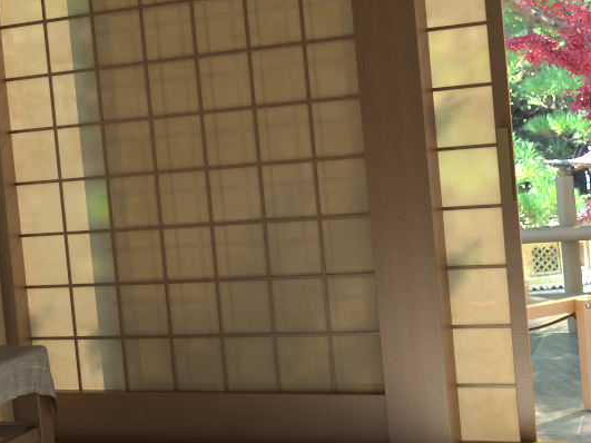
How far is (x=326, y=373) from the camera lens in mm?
4288

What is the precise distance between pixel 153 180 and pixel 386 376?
1370mm

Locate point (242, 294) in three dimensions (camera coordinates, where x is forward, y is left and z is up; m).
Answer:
(4.39, 0.24, -0.32)

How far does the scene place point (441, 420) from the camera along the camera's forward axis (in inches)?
159

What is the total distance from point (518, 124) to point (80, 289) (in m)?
6.25

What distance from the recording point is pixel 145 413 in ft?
15.0

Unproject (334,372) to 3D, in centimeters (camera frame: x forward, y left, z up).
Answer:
(427, -17, -65)

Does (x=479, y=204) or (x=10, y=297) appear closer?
(x=479, y=204)

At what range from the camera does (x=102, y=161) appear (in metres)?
4.57

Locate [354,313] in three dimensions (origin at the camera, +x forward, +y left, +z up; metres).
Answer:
(4.21, -0.25, -0.39)

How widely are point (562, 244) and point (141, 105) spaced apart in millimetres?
3283

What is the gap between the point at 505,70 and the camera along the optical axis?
3.97m

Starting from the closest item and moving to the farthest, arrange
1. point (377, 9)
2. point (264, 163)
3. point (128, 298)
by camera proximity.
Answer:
point (377, 9), point (264, 163), point (128, 298)

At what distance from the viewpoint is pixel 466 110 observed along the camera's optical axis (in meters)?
4.06

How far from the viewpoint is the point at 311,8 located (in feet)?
13.6

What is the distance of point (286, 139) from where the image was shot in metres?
4.24

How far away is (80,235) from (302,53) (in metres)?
1.38

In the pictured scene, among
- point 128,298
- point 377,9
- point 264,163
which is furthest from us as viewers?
point 128,298

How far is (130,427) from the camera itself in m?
4.61

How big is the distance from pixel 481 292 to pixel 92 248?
180cm

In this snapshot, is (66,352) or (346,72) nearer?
(346,72)

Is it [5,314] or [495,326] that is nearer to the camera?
[495,326]

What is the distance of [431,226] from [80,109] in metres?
1.75
